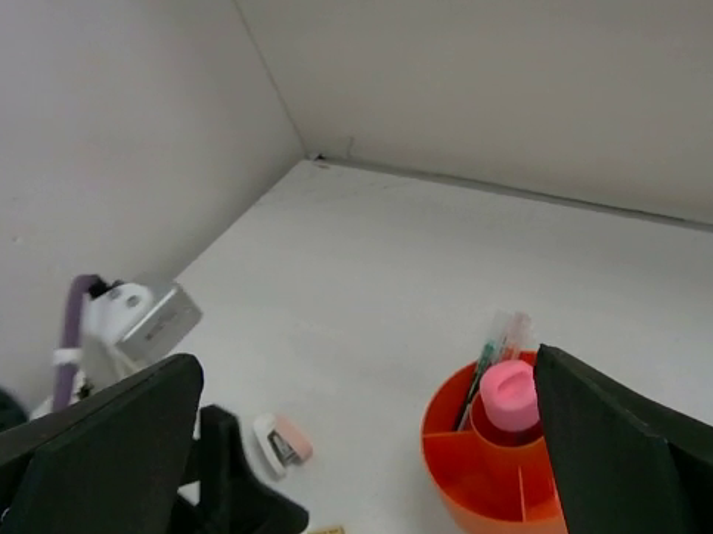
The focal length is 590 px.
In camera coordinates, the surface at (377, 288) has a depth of 725 mm.
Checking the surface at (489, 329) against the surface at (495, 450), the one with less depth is the surface at (495, 450).
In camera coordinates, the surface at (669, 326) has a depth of 557 mm.
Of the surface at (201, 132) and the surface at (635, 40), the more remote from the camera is the surface at (201, 132).
